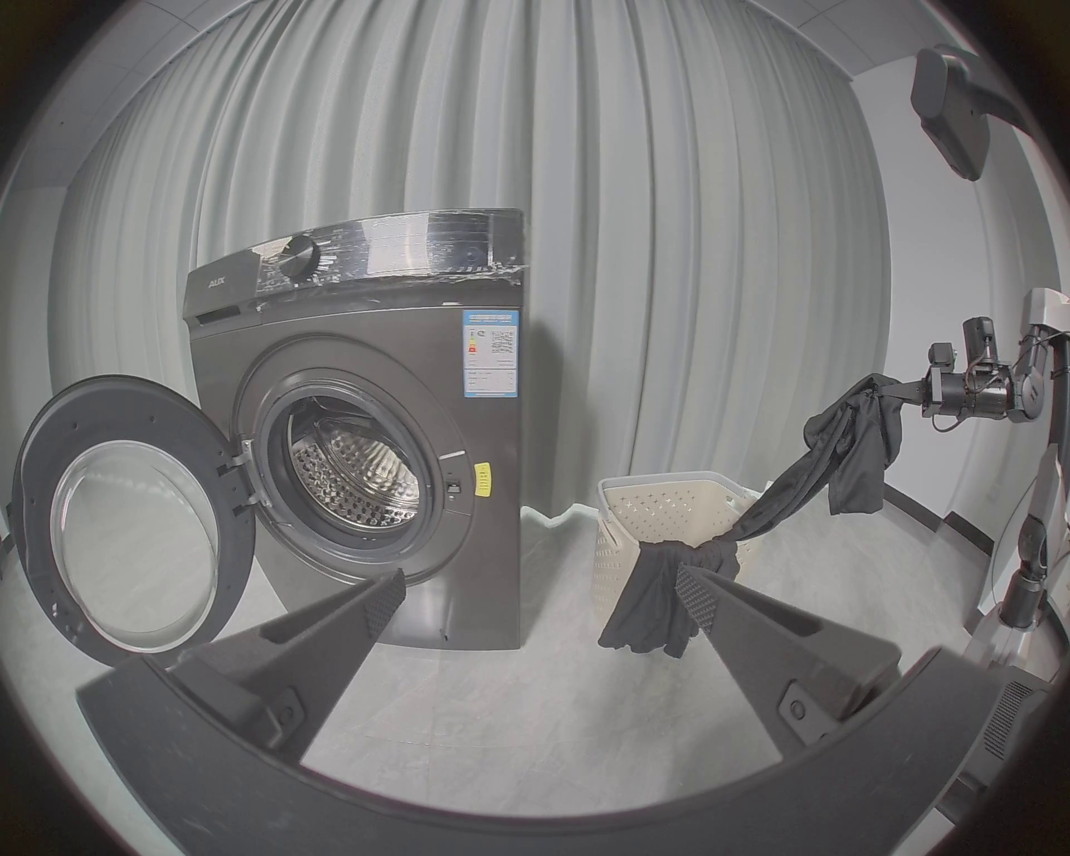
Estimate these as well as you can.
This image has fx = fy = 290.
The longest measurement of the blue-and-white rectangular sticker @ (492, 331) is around 11.0 centimetres.
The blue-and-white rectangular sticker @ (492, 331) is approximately 6.8 centimetres in width.
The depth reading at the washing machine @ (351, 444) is 66.1 centimetres.
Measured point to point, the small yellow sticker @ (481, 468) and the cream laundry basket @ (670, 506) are 58.5 centimetres apart.
